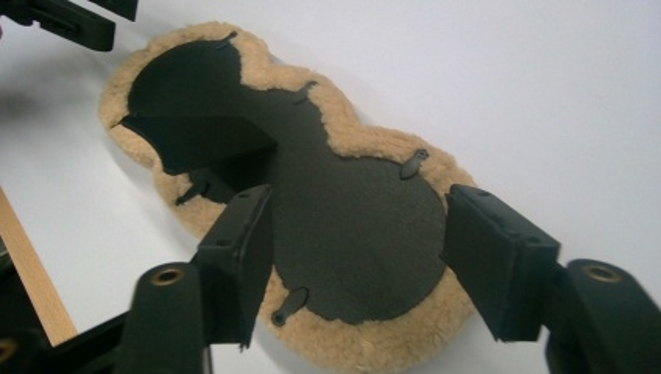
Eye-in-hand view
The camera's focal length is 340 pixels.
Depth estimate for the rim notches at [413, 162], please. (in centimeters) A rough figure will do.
18 cm, roughly.

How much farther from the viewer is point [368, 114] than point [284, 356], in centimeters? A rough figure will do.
6 cm, approximately.

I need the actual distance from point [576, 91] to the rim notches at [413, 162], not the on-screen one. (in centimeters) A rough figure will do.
Somewhere around 14 cm.

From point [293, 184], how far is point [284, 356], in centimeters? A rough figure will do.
roughly 9 cm

